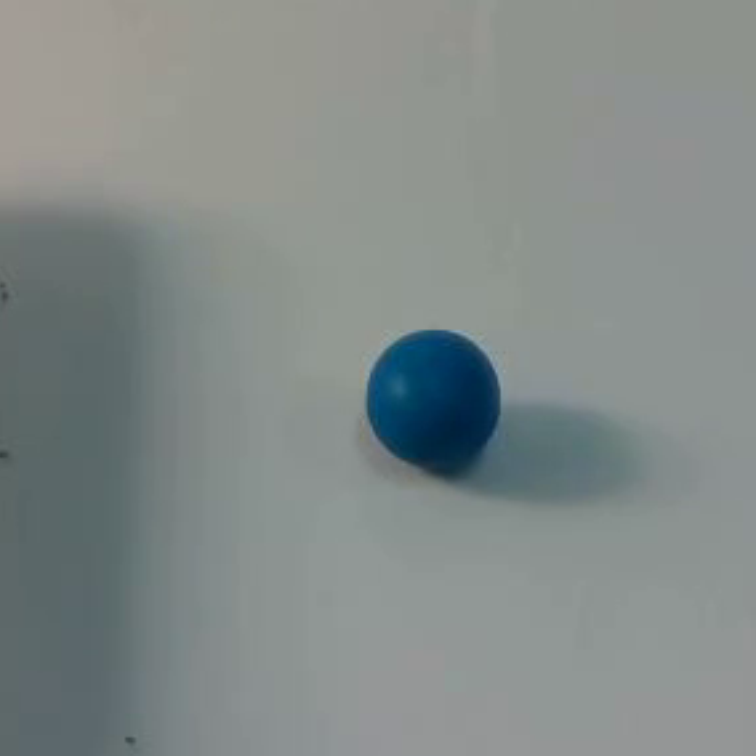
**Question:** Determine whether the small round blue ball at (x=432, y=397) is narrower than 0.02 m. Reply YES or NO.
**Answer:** NO

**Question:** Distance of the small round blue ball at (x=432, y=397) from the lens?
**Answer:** Around 492 mm.

